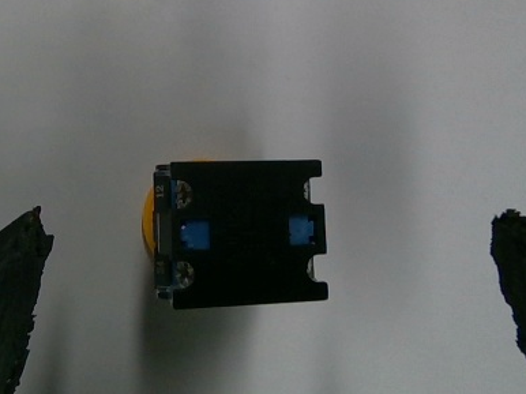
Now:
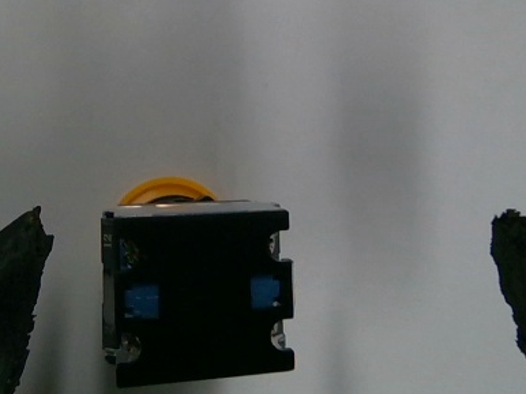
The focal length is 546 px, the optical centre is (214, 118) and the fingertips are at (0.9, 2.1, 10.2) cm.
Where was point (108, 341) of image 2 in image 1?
[160, 279]
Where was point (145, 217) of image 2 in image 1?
[197, 162]
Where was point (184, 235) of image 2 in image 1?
[231, 178]
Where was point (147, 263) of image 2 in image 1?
[200, 202]
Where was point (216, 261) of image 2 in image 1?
[259, 201]
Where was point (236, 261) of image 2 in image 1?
[276, 202]
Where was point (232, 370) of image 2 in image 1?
[273, 297]
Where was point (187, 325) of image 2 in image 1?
[234, 256]
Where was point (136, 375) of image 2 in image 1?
[191, 298]
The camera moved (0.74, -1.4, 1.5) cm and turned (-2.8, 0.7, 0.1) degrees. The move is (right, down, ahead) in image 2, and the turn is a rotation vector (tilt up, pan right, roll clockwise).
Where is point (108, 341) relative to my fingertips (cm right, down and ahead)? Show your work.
Same point in image 1: (160, 279)
Lens distortion: small
With the camera's turn undone = (160, 279) rotated by (2.8, -0.7, -0.1) degrees = (154, 251)
Parallax in y = 251 − 341 = -90 px
Pixels from centre = 251 − 118 = 133 px
Depth = (focal length × move down − pixels from centre × move ahead) ÷ parallax = (546 × (-1.4) − 133 × 1.5) ÷ (-90) = (-764.4 − 199.5) ÷ (-90) = -963.9 ÷ (-90) = 10.7 cm
Right of the camera = (x − centre x) × depth ÷ focal length = (108 − 214) × 10.7 ÷ 546 = -2.1 cm
Down from the camera = (y − centre y) × depth ÷ focal length = (341 − 118) × 10.7 ÷ 546 = 4.4 cm
From the fingertips = (right, down, depth) − fingertips = (-2.1, 4.4, 10.7) − (0.9, 2.1, 10.2) = (-3.0, 2.3, 0.5) cm
Would the fingertips close on that exact spot? no
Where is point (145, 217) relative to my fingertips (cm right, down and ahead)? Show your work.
Same point in image 1: (197, 162)
Lens distortion: small
With the camera's turn undone = (197, 162) rotated by (2.8, -0.7, -0.1) degrees = (190, 135)
Parallax in y = 135 − 217 = -82 px
Pixels from centre = 135 − 118 = 17 px
Depth = (focal length × move down − pixels from centre × move ahead) ÷ parallax = (546 × (-1.4) − 17 × 1.5) ÷ (-82) = (-764.4 − 25.5) ÷ (-82) = -789.9 ÷ (-82) = 9.6 cm
Right of the camera = (x − centre x) × depth ÷ focal length = (145 − 214) × 9.6 ÷ 546 = -1.2 cm
Down from the camera = (y − centre y) × depth ÷ focal length = (217 − 118) × 9.6 ÷ 546 = 1.7 cm
From the fingertips = (right, down, depth) − fingertips = (-1.2, 1.7, 9.6) − (0.9, 2.1, 10.2) = (-2.1, -0.4, -0.6) cm
Would the fingertips close on that exact spot? maybe
